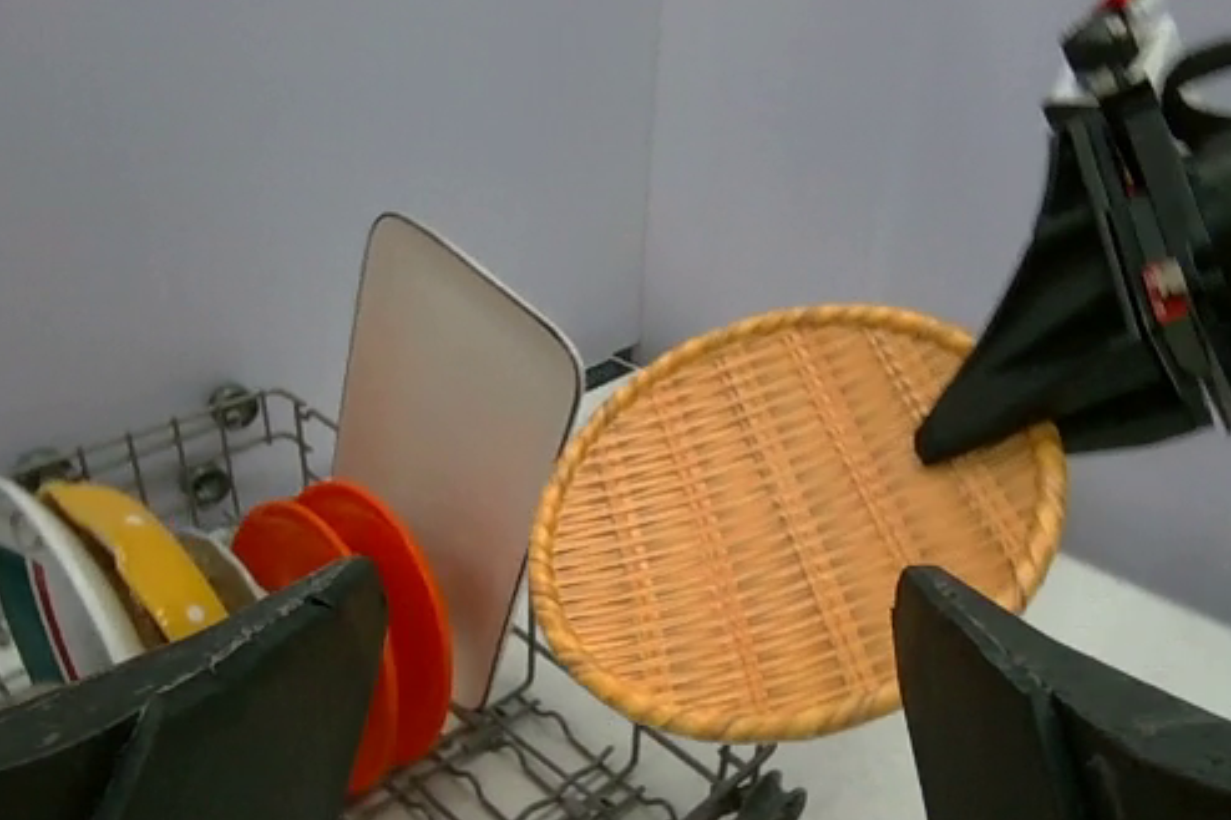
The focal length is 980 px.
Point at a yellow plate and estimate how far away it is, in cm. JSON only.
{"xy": [148, 554], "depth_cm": 36.6}
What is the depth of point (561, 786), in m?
0.51
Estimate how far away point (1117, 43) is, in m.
0.33
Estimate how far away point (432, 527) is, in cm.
51.8
